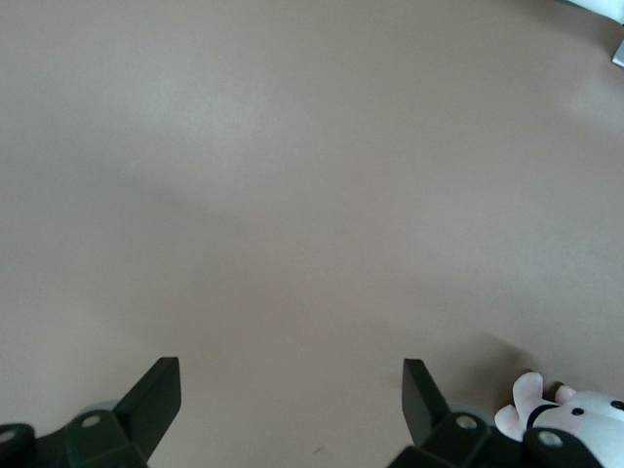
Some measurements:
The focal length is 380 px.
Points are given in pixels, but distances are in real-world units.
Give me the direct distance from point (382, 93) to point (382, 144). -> 6.7 centimetres
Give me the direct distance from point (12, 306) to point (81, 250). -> 15.0 centimetres
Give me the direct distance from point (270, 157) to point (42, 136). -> 33.7 centimetres
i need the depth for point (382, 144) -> 50.1 centimetres
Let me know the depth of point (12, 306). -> 57.7 centimetres
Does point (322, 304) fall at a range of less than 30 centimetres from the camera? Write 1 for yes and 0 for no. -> 0
